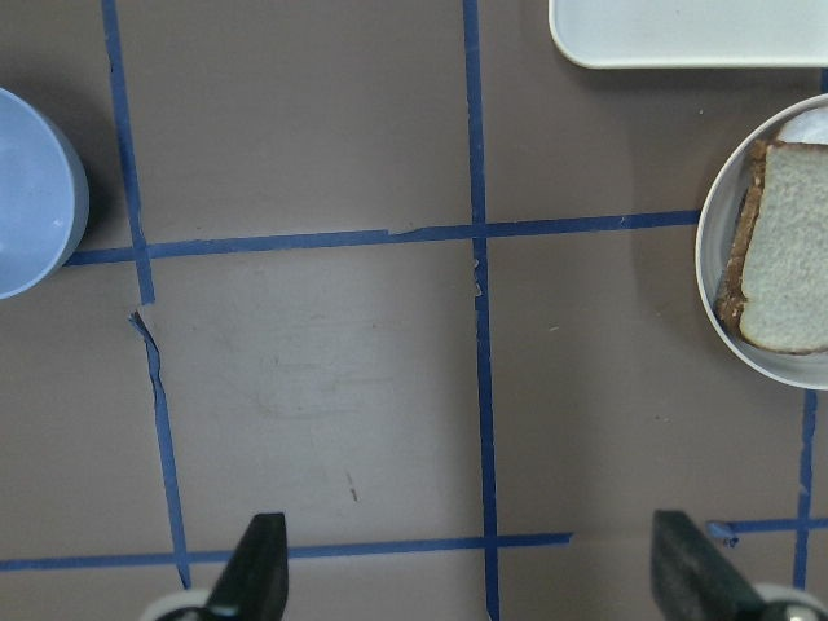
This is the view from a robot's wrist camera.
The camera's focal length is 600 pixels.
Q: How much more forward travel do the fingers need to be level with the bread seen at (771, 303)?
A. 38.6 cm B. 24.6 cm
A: B.
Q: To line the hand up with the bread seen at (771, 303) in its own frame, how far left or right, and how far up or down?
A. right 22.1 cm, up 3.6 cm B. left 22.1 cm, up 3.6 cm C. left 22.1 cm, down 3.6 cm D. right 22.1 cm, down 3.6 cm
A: A.
